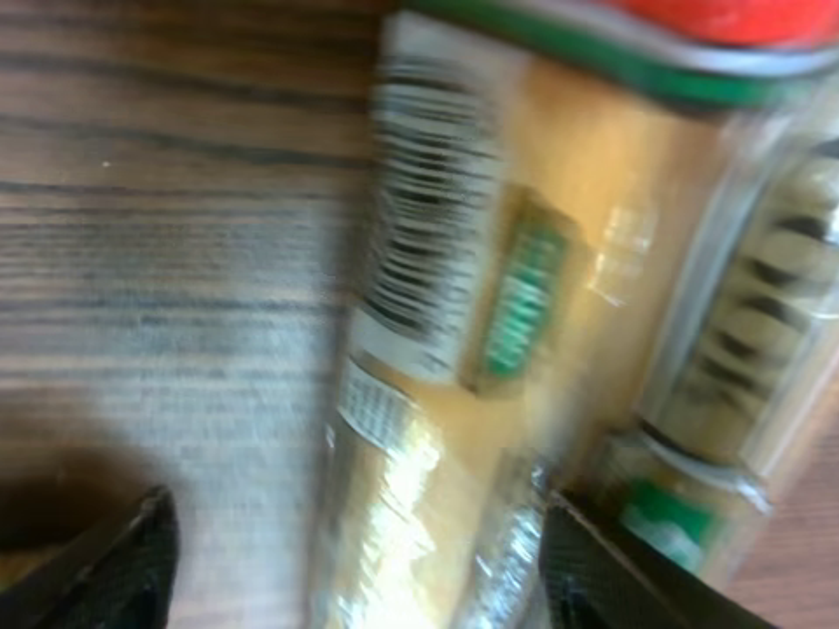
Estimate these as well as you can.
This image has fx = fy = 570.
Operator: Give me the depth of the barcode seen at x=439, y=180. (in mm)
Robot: 83 mm
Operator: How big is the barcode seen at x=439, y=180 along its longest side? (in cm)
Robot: 4.7 cm
